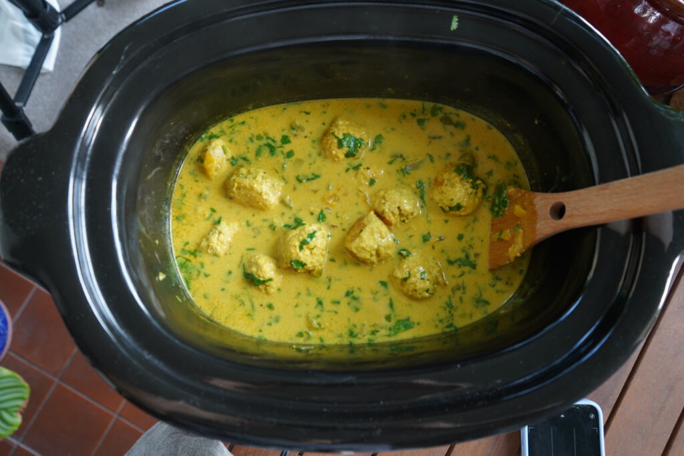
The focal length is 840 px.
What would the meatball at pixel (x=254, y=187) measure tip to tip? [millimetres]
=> 43 mm
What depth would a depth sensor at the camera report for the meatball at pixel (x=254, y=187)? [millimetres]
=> 651 mm
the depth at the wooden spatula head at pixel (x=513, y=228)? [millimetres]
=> 628 mm
